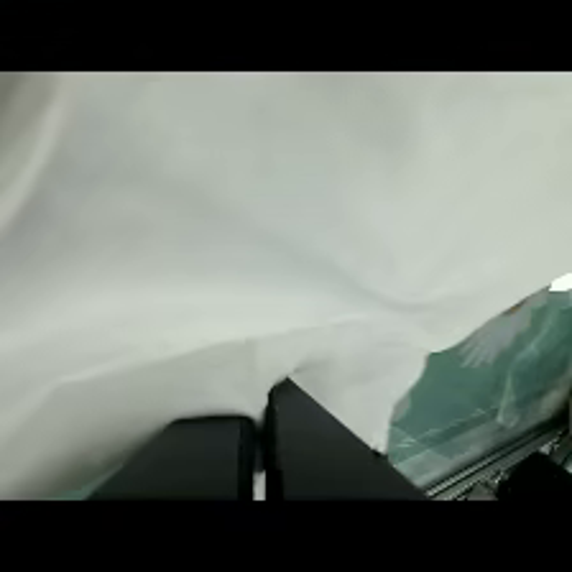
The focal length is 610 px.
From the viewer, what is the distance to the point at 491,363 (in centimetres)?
46.0

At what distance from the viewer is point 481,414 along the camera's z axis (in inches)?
19.86

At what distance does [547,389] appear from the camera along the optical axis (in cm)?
61.6

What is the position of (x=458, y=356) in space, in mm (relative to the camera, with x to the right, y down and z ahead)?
(126, 40, 404)

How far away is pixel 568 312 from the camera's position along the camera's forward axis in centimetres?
52.3

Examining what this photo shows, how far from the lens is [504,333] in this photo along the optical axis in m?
0.44

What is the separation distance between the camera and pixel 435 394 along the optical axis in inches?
16.15

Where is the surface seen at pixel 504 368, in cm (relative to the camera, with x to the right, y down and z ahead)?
(18.9, 5.8, 48.6)

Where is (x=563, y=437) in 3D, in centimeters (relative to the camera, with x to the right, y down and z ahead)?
(35.4, 17.0, 73.2)

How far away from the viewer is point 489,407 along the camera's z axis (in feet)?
1.67

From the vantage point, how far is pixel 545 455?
2.176ft

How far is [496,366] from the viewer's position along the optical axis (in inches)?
18.53
